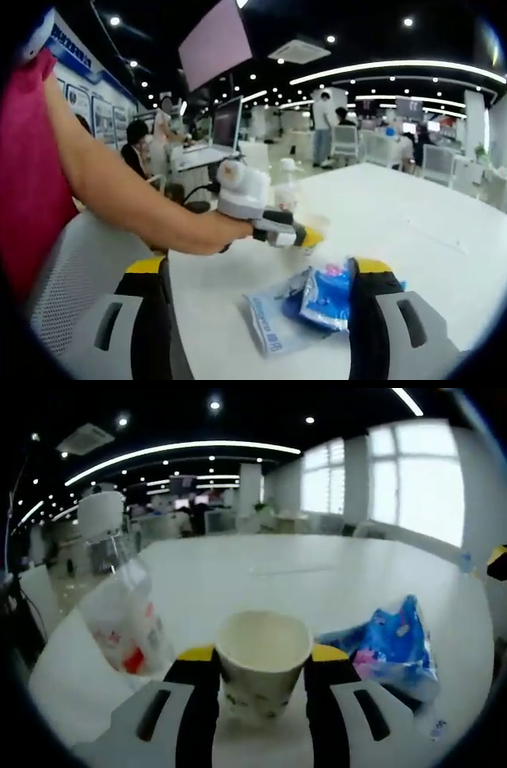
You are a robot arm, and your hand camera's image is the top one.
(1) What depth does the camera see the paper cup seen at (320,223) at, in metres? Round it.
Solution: about 0.30 metres
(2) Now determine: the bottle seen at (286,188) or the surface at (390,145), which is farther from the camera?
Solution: the surface at (390,145)
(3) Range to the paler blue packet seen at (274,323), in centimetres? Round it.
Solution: about 19 centimetres
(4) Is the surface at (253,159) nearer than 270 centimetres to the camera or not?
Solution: yes
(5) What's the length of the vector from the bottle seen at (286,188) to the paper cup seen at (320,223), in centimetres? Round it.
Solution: about 10 centimetres
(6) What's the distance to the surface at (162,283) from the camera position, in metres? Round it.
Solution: about 0.08 metres
